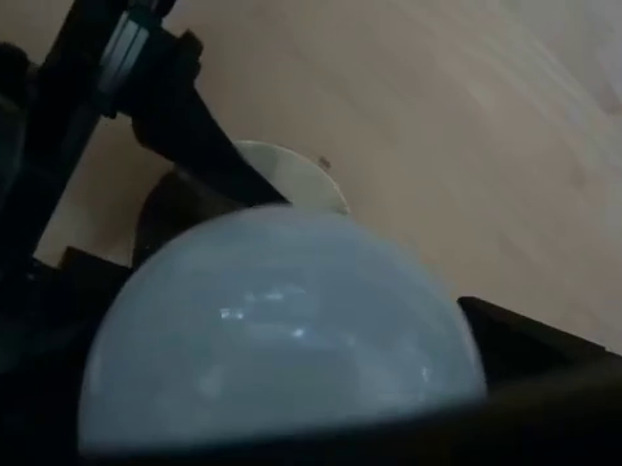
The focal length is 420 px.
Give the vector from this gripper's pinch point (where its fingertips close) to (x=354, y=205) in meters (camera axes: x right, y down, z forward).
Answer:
(0.019, -0.032, 0.094)

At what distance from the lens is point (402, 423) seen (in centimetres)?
6.3

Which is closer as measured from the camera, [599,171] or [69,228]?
[69,228]

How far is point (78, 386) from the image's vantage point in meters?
0.060

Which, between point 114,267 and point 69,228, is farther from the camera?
point 69,228

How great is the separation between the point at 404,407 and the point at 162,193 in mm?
146

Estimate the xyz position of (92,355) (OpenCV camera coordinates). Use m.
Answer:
(-0.035, 0.020, 0.065)

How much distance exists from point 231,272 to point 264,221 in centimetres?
1.0

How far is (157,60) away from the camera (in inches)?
4.11

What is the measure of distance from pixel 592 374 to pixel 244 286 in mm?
56

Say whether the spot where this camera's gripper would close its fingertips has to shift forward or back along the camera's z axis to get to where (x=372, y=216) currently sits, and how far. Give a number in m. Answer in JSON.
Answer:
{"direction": "forward", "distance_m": 0.096}

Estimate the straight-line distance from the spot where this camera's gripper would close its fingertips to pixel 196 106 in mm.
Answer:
64

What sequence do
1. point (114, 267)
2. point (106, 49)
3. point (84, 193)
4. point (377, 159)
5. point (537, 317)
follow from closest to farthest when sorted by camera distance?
point (106, 49) → point (114, 267) → point (84, 193) → point (377, 159) → point (537, 317)

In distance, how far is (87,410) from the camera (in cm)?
6.0

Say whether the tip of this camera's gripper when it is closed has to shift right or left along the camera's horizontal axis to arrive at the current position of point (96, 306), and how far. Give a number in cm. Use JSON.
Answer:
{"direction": "left", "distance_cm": 6.6}

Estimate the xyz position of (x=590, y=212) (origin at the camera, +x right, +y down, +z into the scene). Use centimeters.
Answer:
(14.4, -1.0, 23.0)

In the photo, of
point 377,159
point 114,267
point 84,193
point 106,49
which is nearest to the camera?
point 106,49

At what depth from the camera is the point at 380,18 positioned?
0.644 feet

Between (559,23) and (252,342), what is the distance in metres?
0.233

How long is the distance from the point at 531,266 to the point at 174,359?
0.705 feet

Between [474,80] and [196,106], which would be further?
[474,80]

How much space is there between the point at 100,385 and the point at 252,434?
25mm

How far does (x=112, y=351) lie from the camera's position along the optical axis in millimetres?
59

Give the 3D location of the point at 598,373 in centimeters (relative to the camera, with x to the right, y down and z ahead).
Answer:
(4.4, 2.2, 6.9)

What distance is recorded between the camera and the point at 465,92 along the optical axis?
209 mm

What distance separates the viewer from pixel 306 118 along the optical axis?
194 mm

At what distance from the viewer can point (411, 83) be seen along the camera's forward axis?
7.98 inches
